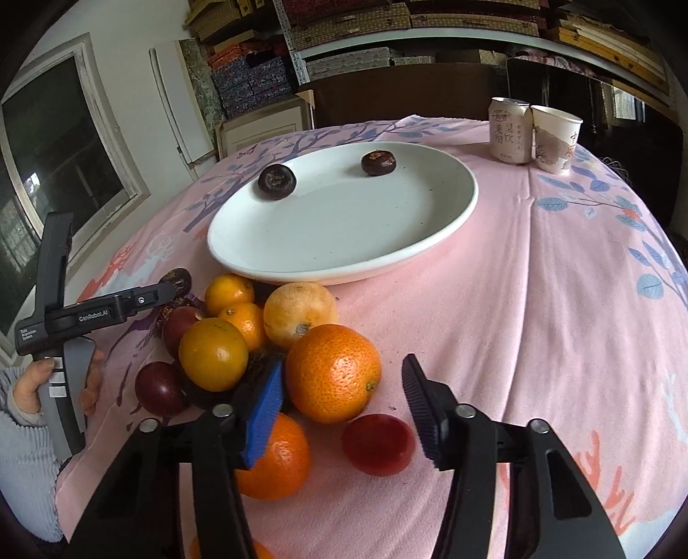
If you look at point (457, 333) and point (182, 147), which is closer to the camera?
point (457, 333)

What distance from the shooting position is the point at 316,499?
9.6cm

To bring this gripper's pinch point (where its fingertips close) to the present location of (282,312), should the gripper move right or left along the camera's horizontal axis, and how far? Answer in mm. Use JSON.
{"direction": "left", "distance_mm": 34}

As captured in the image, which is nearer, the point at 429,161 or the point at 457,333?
the point at 457,333

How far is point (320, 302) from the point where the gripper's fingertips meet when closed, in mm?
36

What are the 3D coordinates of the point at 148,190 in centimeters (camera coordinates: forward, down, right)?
(101.6, -53.2, -102.4)

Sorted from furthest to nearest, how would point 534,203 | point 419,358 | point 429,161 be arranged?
1. point 429,161
2. point 534,203
3. point 419,358

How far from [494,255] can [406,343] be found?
9.9 cm

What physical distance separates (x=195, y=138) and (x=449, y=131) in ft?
4.699

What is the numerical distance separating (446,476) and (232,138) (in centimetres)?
161.4

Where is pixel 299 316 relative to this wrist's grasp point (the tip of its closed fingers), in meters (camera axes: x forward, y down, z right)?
(0.007, -0.024, -0.026)

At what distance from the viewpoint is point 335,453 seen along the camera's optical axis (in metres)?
0.112

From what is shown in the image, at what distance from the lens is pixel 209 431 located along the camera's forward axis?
62 mm

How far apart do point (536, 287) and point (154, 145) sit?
5.191 feet

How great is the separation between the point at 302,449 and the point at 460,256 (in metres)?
0.163

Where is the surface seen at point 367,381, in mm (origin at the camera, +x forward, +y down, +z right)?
(106, 37, 9)

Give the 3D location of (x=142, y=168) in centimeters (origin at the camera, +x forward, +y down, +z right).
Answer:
(94.0, -63.6, -103.3)

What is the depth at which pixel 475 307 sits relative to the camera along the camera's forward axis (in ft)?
0.490

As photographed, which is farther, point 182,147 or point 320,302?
point 182,147

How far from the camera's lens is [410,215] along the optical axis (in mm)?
221

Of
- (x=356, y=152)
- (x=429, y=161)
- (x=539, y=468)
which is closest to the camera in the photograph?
(x=539, y=468)

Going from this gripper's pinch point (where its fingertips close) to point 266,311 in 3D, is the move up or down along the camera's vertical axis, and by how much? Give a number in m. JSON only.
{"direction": "up", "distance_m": 0.027}

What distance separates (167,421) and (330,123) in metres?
1.275

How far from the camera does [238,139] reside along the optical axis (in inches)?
47.08

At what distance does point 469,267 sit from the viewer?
17.3cm

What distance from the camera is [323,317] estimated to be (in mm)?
141

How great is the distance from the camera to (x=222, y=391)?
0.120m
